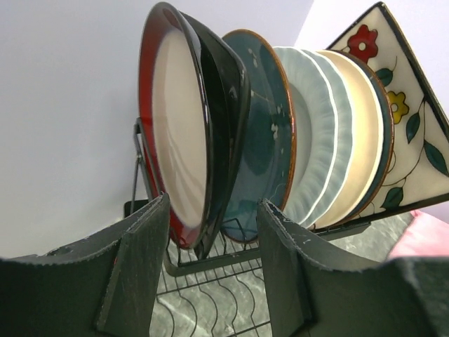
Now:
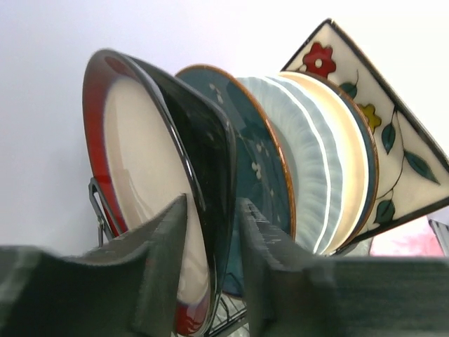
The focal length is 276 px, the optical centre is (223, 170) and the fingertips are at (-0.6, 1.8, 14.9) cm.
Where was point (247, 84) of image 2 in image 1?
[284, 54]
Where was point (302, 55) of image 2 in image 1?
[348, 37]
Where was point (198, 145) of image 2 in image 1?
[224, 96]
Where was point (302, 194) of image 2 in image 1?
[312, 160]
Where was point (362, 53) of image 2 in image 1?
[404, 39]
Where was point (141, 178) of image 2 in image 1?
[175, 123]
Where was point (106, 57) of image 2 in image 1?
[163, 9]
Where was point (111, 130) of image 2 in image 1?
[159, 78]
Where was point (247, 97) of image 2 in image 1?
[274, 61]
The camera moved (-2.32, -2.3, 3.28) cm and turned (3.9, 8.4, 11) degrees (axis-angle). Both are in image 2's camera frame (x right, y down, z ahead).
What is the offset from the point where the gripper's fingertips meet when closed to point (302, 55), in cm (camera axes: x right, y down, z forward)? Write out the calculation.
In image 1: (348, 37)
Lens distortion: small
Corrected for the turn = (348, 37) rotated by (-3.9, -8.4, -11) degrees = (276, 49)
Parallax in x = 276 - 302 = -26 px
Pixels from centre = 276 - 223 = 53 px
Depth = (focal length · move right - pixels from centre · move ahead) / parallax = (276 · (-2.32) - 53 · 3.28) / (-26) = (-640.32 - 173.84) / (-26) = -814.16 / (-26) = 31.3 cm
Right of the camera = (x - centre x) · depth / focal length = (302 - 223) · 31.3 / 276 = 9.0 cm
Down from the camera = (y - centre y) · depth / focal length = (55 - 170) · 31.3 / 276 = -13.0 cm
Offset = (right, down, depth) - fingertips = (9.0, -13.0, 31.3) - (-0.6, 1.8, 14.9) = (9.6, -14.8, 16.4) cm
Is that point where the fingertips would close? no
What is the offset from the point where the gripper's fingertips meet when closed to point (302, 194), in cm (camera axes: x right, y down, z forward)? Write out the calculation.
In image 1: (312, 160)
Lens distortion: small
Corrected for the turn = (312, 160) rotated by (-3.9, -8.4, -11) degrees = (268, 166)
Parallax in x = 268 - 302 = -34 px
Pixels from centre = 268 - 223 = 45 px
Depth = (focal length · move right - pixels from centre · move ahead) / parallax = (276 · (-2.32) - 45 · 3.28) / (-34) = (-640.32 - 147.6) / (-34) = -787.92 / (-34) = 23.2 cm
Right of the camera = (x - centre x) · depth / focal length = (302 - 223) · 23.2 / 276 = 6.6 cm
Down from the camera = (y - centre y) · depth / focal length = (194 - 170) · 23.2 / 276 = 2.0 cm
Offset = (right, down, depth) - fingertips = (6.6, 2.0, 23.2) - (-0.6, 1.8, 14.9) = (7.2, 0.2, 8.3) cm
Is that point where the fingertips would close? no
